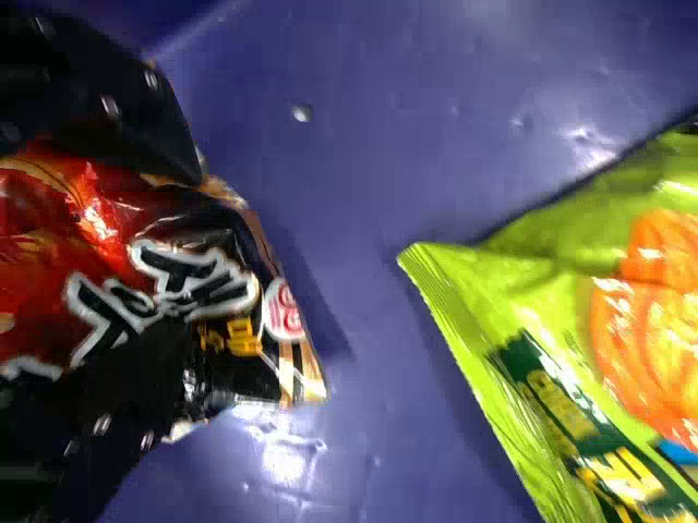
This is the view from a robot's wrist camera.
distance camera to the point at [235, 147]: 8.4 inches
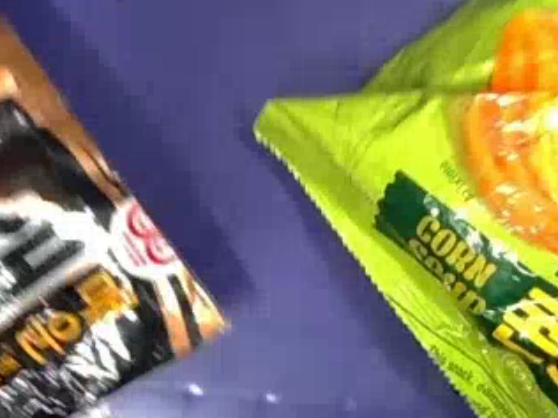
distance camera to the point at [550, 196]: 7.7 inches
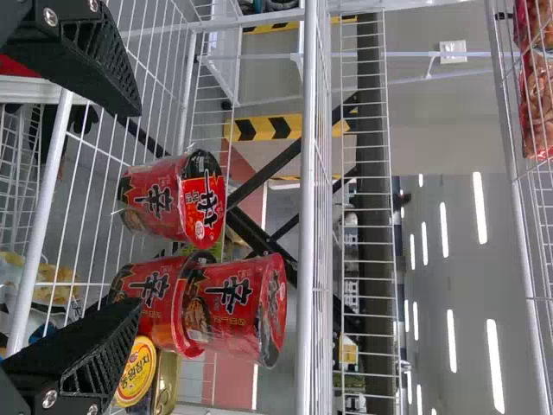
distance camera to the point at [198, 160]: 18.7 inches
